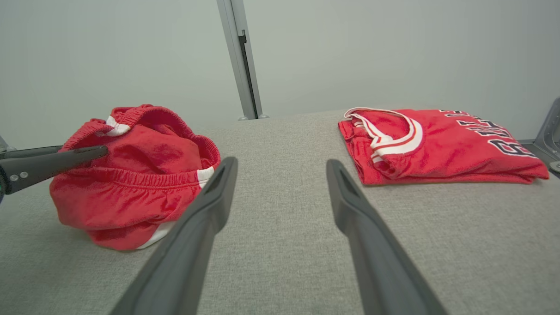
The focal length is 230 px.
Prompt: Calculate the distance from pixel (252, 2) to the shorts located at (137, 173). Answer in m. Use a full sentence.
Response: The segment joining pixel (252, 2) and the shorts located at (137, 173) has a length of 0.54 m.

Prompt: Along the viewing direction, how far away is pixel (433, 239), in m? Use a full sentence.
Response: From the viewpoint of this photo, pixel (433, 239) is 0.20 m away.

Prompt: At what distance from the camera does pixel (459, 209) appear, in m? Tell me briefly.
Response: The distance between the lens and pixel (459, 209) is 0.22 m.

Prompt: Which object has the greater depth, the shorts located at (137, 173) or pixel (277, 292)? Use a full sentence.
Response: Seen from the camera, of the shorts located at (137, 173) and pixel (277, 292) the further one is the shorts located at (137, 173).

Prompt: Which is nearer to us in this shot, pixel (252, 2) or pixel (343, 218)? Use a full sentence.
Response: From the camera's viewpoint, the closer of pixel (252, 2) and pixel (343, 218) is pixel (343, 218).

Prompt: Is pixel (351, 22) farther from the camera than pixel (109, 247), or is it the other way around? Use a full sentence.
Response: Seen from the camera, of pixel (351, 22) and pixel (109, 247) the further one is pixel (351, 22).

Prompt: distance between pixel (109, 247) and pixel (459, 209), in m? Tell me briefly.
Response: distance from pixel (109, 247) to pixel (459, 209) is roughly 0.35 m

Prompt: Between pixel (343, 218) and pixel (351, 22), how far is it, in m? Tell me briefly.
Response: The distance separating pixel (351, 22) and pixel (343, 218) is roughly 0.65 m.

